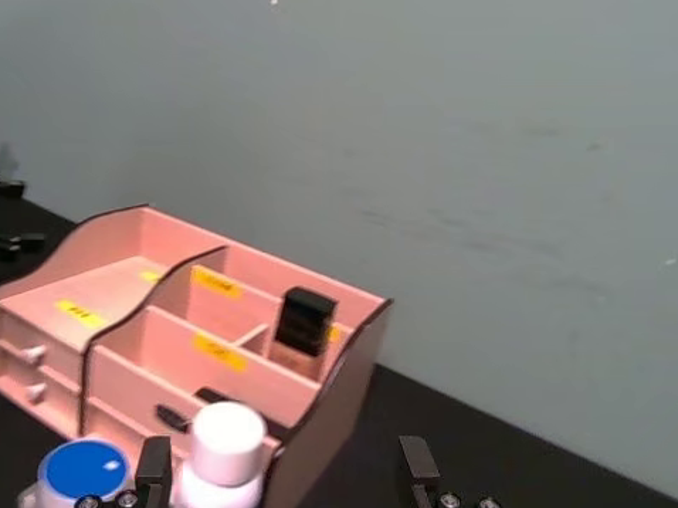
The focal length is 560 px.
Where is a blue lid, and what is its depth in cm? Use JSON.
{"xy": [81, 467], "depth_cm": 34.8}
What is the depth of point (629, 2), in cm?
45.1
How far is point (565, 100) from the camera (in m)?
0.494
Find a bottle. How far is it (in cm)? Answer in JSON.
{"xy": [220, 480], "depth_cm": 26.7}
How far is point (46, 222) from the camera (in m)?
0.864
